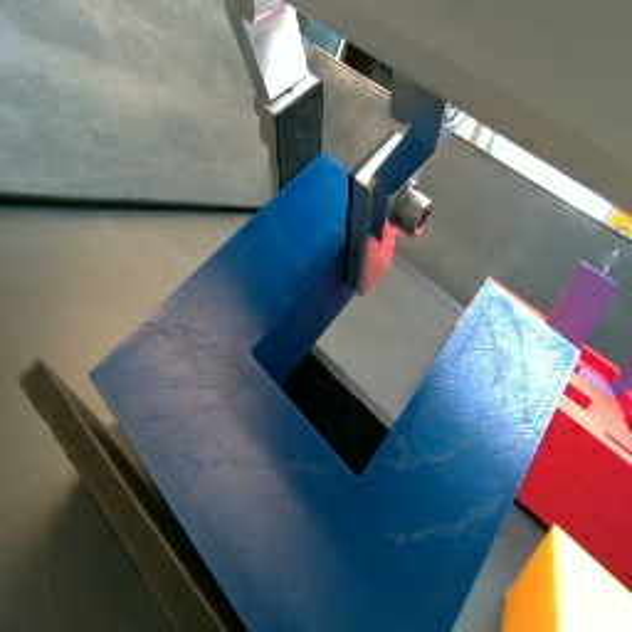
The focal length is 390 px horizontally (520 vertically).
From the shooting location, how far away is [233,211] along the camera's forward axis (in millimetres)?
384

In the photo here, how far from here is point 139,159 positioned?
0.293 metres

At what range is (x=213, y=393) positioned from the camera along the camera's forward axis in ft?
0.497

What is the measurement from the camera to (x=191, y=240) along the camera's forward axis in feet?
0.972

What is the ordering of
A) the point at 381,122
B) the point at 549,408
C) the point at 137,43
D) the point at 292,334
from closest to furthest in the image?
the point at 549,408, the point at 292,334, the point at 137,43, the point at 381,122

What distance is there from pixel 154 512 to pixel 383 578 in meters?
0.074

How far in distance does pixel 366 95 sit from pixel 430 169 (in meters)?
0.136

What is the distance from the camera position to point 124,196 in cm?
27.7

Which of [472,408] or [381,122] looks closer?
[472,408]

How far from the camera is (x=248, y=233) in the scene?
0.189 meters

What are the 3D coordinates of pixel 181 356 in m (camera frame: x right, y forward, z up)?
(-0.053, 0.159, -0.013)

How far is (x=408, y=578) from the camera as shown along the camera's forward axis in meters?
0.123

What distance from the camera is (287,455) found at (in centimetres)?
14.0

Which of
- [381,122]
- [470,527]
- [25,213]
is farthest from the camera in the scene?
[381,122]

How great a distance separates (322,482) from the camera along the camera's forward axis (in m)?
0.136

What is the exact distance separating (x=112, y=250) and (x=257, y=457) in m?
0.158

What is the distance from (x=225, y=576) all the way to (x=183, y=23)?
0.375 metres

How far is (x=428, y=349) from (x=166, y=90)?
28.9 cm

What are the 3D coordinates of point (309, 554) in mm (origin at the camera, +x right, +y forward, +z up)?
(0, 125, -58)

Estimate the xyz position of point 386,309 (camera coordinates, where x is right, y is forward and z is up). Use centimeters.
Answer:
(7.6, 38.0, 0.4)

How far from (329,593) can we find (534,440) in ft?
0.286

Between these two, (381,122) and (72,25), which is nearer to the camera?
(72,25)

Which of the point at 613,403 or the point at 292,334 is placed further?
the point at 613,403
